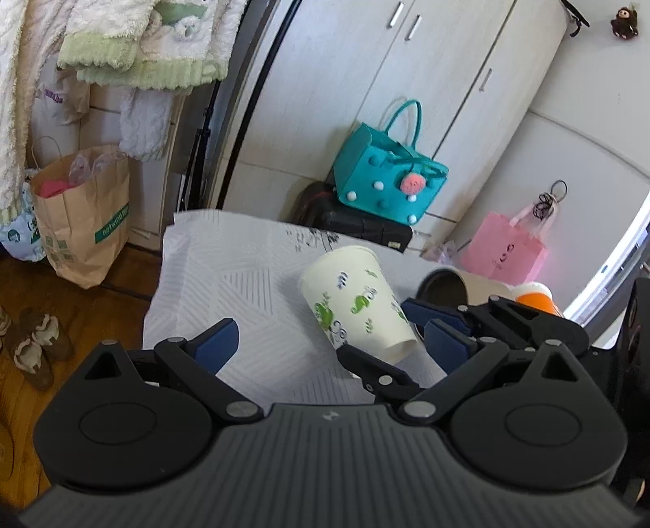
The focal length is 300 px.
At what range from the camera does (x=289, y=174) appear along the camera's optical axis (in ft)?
2.97

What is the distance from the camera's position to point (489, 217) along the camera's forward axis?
1023 millimetres

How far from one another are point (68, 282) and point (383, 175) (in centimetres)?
104.7

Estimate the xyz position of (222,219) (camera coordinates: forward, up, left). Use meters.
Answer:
(0.283, 0.030, 0.103)

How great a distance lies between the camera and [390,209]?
86.2 centimetres

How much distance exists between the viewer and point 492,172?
3.753 feet

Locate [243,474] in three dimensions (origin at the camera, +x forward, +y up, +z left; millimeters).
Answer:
(40, -38, 14)

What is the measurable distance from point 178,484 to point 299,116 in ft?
2.86

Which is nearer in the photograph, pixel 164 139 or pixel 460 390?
pixel 460 390

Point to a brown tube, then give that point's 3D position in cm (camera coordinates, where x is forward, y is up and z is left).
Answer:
[451, 284], at (26.2, -3.1, -11.3)

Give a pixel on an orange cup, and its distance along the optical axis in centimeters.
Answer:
(536, 298), 32.6 centimeters

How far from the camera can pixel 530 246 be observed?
0.86m

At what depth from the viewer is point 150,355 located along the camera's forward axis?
0.275 ft

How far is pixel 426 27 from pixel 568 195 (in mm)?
729

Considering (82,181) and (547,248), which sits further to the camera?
(547,248)

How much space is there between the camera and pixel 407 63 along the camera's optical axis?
760 mm

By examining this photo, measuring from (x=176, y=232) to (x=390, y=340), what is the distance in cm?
19.6

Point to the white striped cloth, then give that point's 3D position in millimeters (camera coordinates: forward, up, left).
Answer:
(243, 292), at (227, -32, 65)

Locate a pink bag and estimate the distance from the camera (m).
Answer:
[507,254], 0.948 m

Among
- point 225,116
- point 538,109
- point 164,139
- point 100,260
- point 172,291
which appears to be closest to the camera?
point 172,291

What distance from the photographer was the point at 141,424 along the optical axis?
0.05 metres
